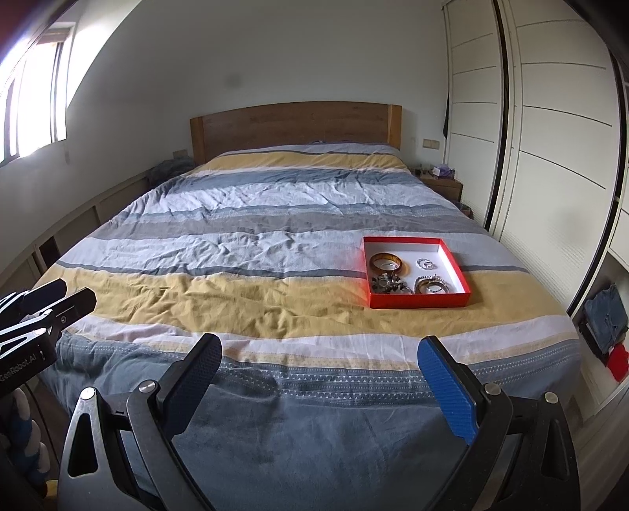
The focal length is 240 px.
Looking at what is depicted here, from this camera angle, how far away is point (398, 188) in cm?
110.5

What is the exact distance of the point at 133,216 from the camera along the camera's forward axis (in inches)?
34.48

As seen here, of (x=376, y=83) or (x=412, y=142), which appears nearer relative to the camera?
(x=376, y=83)

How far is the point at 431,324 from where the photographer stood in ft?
1.255

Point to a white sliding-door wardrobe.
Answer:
(550, 157)

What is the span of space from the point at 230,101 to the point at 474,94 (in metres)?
2.030

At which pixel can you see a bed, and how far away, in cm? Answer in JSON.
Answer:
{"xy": [274, 243], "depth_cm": 62.3}

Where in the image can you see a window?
(35, 94)

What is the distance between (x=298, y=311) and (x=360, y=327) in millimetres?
115

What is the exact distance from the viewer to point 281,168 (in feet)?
4.777

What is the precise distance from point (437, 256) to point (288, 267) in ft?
1.201

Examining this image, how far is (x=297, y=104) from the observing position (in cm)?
166.9

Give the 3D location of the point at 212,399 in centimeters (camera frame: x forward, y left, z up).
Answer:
(24.6, 13.3, -16.2)

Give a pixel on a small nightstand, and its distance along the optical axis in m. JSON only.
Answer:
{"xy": [442, 184], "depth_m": 1.708}

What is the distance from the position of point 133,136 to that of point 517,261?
2615 mm

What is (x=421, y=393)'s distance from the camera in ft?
0.898

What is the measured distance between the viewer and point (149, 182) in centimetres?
171.5

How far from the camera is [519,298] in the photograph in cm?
40.7

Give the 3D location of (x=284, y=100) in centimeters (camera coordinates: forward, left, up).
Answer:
(167.8, 30.0, 141.8)

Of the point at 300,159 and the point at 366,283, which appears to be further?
the point at 300,159

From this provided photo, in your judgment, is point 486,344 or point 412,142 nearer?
point 486,344
